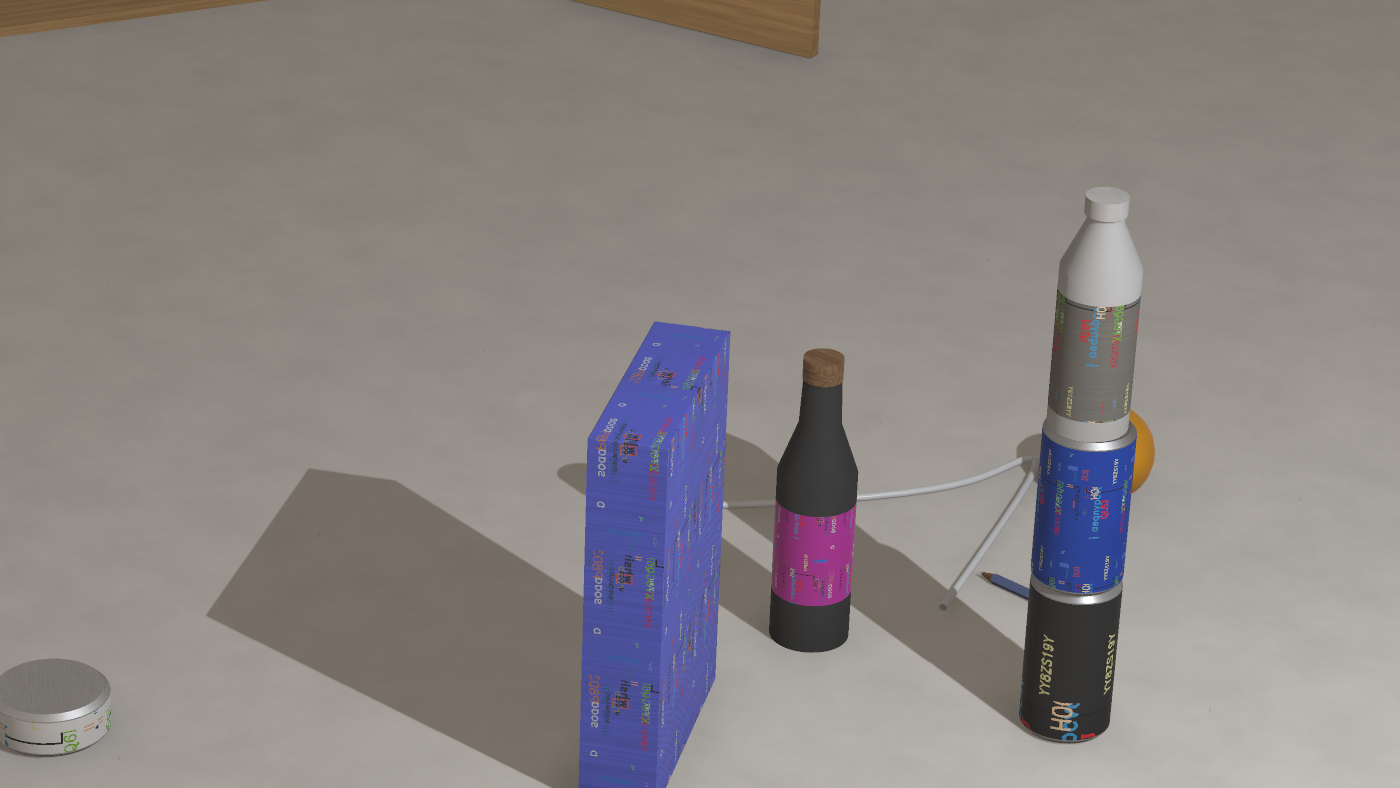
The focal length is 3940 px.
what's the real distance the bottle seen at 815,517 to the surface at 868,533
I need it in cm. Tell me briefly. Somewhere around 23 centimeters.
Looking at this photo, what's the depth of the can seen at 53,707 in cm? Answer in a sentence. That's 277 centimeters.
In terms of distance from the camera, by what margin does the surface at 1301,9 exceed the surface at 868,533 in cm? Tell me briefly. Just about 108 centimeters.
Say the depth of the bottle seen at 815,517. I need it in cm. Answer in a sentence. I'd say 289 centimeters.
